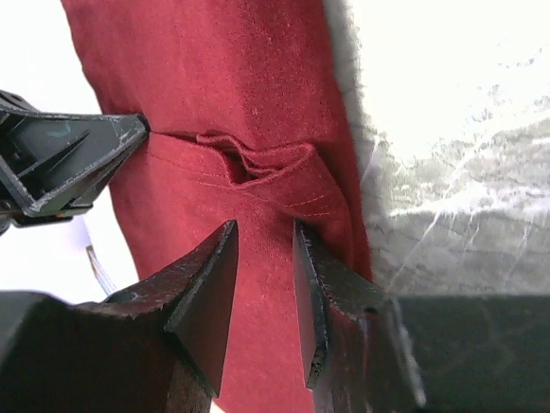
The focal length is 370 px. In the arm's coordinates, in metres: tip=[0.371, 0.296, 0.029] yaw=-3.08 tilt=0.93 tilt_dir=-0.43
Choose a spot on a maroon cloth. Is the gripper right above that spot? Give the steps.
Maroon cloth: at (212, 47)
Going straight down, the gripper lands at: (277, 224)
Gap right in the picture ≈ -0.031 m
Gap up in the picture ≈ 0.066 m
Picture right, in the arm's axes = (cos(yaw), sin(yaw)) = (cos(-3.08), sin(-3.08)) = (-0.998, -0.062)
Picture up, in the arm's axes = (-sin(yaw), cos(yaw)) = (0.062, -0.998)
Move = gap right * picture right + gap up * picture up = -0.031 * (-0.998, -0.062) + 0.066 * (0.062, -0.998) = (0.035, -0.064) m
Target = tip + move = (0.371, 0.296) + (0.035, -0.064) = (0.406, 0.232) m
Length of the move = sqrt(0.035^2 + (-0.064)^2) = 0.073 m
Lined up (within 0.02 m)? 0.073 >= 0.02, so no
